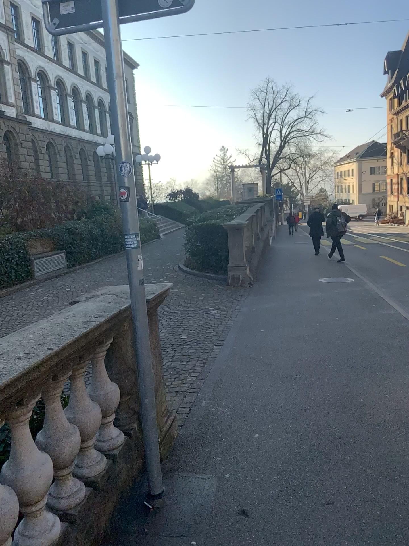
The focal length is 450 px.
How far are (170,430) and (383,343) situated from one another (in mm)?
2891

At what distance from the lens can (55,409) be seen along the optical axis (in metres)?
1.91

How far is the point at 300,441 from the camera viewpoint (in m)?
2.98

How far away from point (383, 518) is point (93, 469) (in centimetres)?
145

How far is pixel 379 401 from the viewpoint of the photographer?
357 centimetres

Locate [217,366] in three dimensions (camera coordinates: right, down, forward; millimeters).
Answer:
(136, 991, 4496)

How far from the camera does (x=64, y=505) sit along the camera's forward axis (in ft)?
6.52

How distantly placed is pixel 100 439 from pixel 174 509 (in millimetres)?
550

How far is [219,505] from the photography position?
2.37 meters

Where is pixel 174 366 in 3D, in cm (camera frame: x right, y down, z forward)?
(-30, 102, 464)

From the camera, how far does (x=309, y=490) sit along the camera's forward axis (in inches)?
97.2

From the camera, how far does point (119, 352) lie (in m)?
2.85

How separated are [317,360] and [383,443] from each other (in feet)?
5.23

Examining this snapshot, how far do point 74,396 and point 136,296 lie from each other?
603mm

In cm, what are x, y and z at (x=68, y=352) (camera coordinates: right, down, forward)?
(-55, 34, 184)

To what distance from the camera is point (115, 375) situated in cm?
286

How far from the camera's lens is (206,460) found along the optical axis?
279 cm
